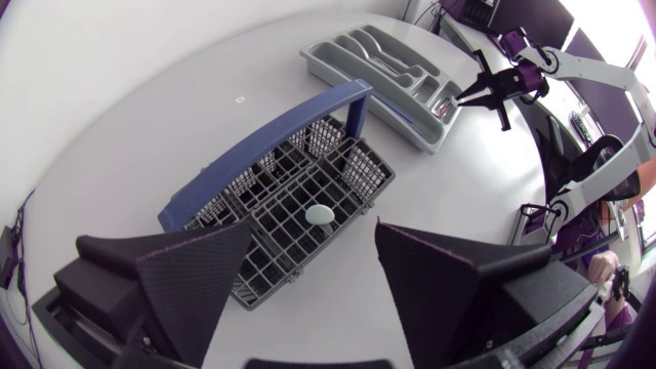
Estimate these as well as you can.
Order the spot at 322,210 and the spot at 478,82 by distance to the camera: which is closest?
The spot at 322,210 is in front.

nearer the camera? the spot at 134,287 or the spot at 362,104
I'd say the spot at 134,287.

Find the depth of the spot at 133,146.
Somewhere near 375 mm.

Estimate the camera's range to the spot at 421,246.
That's 64 mm.

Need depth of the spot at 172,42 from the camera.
Its depth is about 462 mm.

